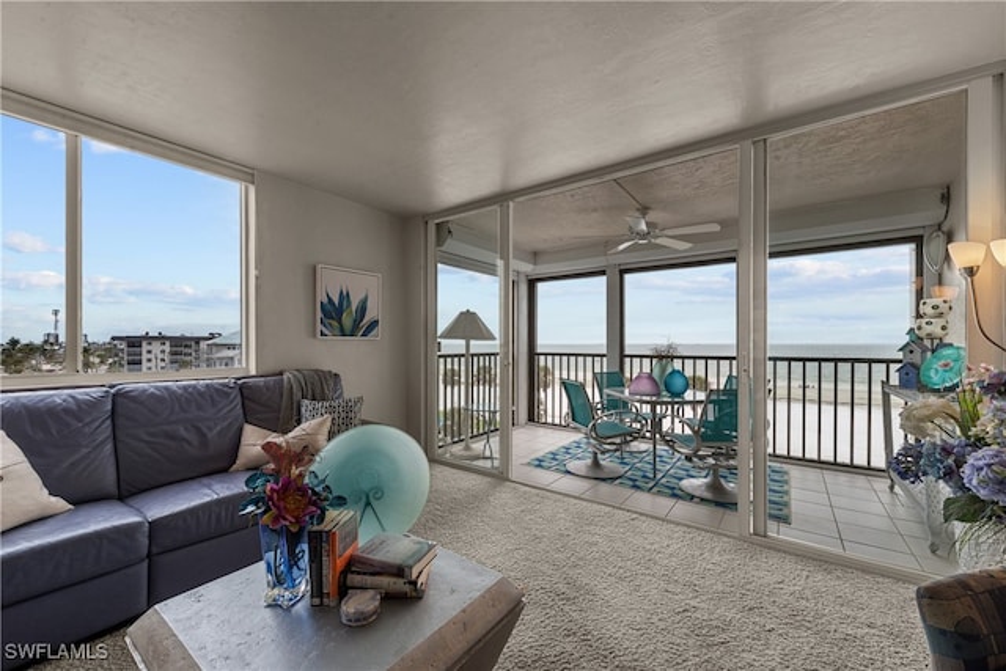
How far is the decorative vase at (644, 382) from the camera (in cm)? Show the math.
Edges: (628, 386), (659, 386)
True size ≈ 27.6 cm
Size in the image = 659 - 628 = 31 px
Focal length ≈ 410 px
Distance from the camera = focal length * true size / size in the image = 410 * 27.6 / 31 = 365.0 cm
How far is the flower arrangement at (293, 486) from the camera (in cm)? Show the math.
Edges: (243, 502), (346, 502)
True size ≈ 29.2 cm
Size in the image = 346 - 243 = 103 px
Distance from the camera = focal length * true size / size in the image = 410 * 29.2 / 103 = 116.2 cm
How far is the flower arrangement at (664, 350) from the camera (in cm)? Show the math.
Edges: (651, 355), (679, 348)
True size ≈ 35.7 cm
Size in the image = sqrt((679 - 651)^2 + (355 - 348)^2) = 29 px
Distance from the camera = focal length * true size / size in the image = 410 * 35.7 / 29 = 504.7 cm
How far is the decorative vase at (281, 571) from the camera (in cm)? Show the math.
Edges: (283, 528), (288, 608)
True size ≈ 23.9 cm
Size in the image = sqrt((288 - 283)^2 + (608 - 528)^2) = 80 px
Distance from the camera = focal length * true size / size in the image = 410 * 23.9 / 80 = 122.5 cm
